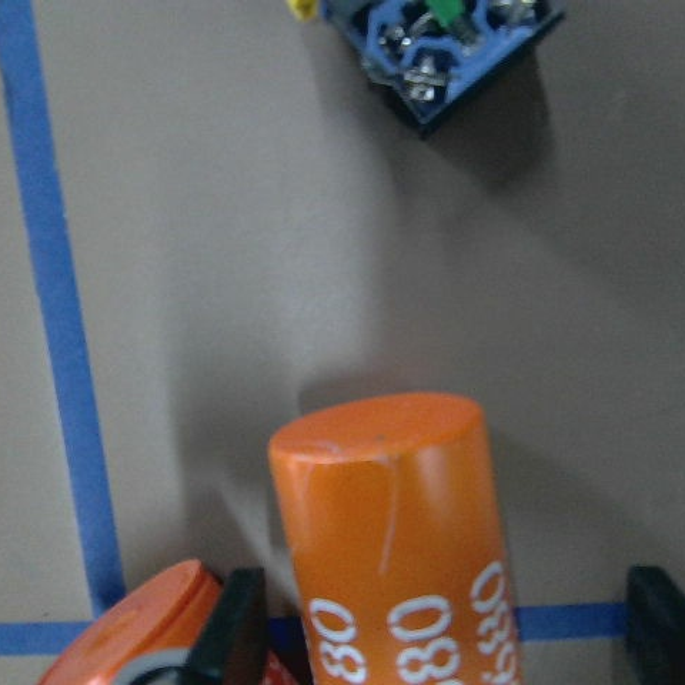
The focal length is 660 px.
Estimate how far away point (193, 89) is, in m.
0.152
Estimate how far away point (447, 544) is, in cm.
12.3
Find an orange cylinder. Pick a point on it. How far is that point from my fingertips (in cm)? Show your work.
Where the fingertips would meet: at (450, 582), depth: about 16.0 cm
Orange cylinder: at (384, 478), depth: about 11.4 cm
Forward = object depth - fingertip depth = 11.4 - 16.0 = -4.6 cm
Right of the fingertips: about -1.5 cm
Down from the fingertips: about -3.5 cm
Straight-line distance = sqrt(forward^2 + right^2 + down^2) = sqrt((-4.6)^2 + (-1.5)^2 + (-3.5)^2) = 6.0 cm
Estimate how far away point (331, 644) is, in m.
0.125
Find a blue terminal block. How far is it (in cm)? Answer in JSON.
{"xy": [431, 50], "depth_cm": 12.2}
